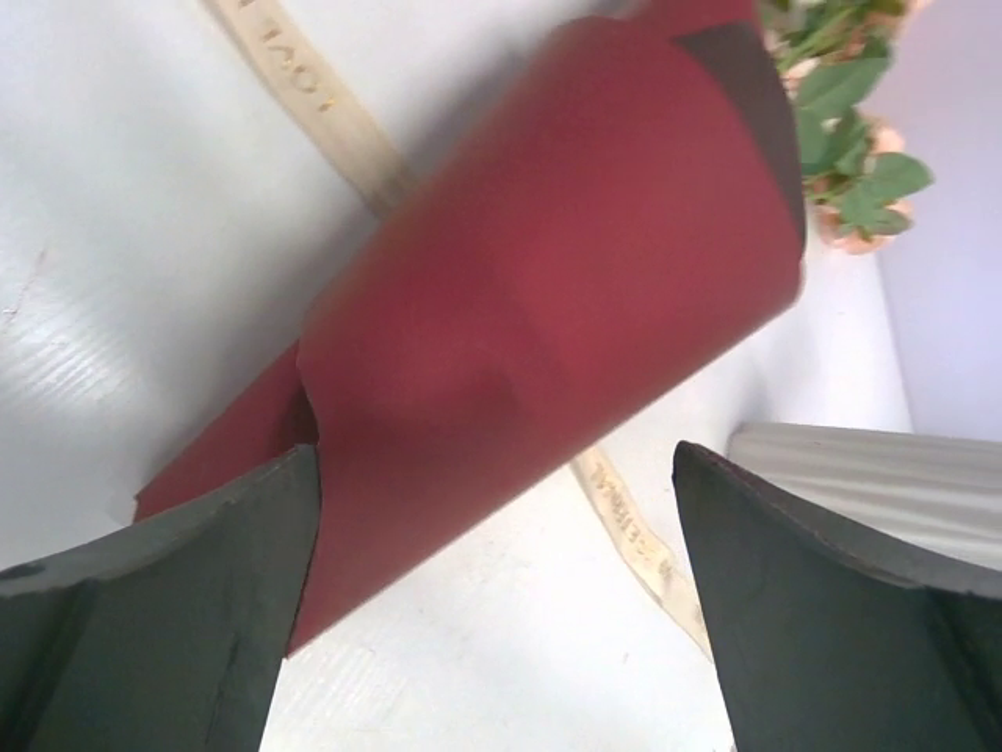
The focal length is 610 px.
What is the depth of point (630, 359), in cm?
19.3
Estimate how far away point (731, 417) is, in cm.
43.1
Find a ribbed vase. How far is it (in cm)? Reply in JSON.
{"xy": [877, 470], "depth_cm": 36.1}
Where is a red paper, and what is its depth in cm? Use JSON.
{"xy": [548, 282], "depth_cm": 17.6}
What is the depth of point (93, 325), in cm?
16.8
